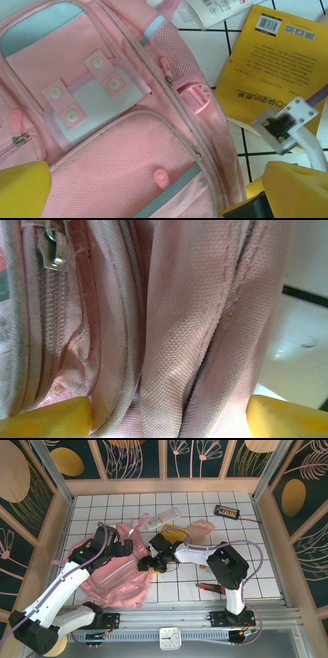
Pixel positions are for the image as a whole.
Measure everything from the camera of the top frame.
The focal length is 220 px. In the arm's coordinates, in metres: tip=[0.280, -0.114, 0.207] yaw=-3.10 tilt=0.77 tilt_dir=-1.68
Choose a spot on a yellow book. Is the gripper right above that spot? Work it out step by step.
Yellow book: pixel (273, 70)
Spot straight below the gripper: (135, 164)
Offset right in the image ≈ 0.208 m
Offset up in the image ≈ 0.134 m
Image right, in the arm's axes = (cos(yaw), sin(yaw)) = (cos(-3.10), sin(-3.10)) = (-0.999, -0.042)
Image up, in the arm's axes = (-sin(yaw), cos(yaw)) = (0.042, -0.999)
Move = offset right * image right + offset up * image up = 0.208 * (-0.999, -0.042) + 0.134 * (0.042, -0.999) = (-0.202, -0.143) m
Target = tip + move = (0.280, -0.114) + (-0.202, -0.143) = (0.078, -0.257) m
Length of the move = sqrt((-0.202)^2 + (-0.143)^2) = 0.247 m
Lined up (within 0.02 m)? 0.247 >= 0.02, so no
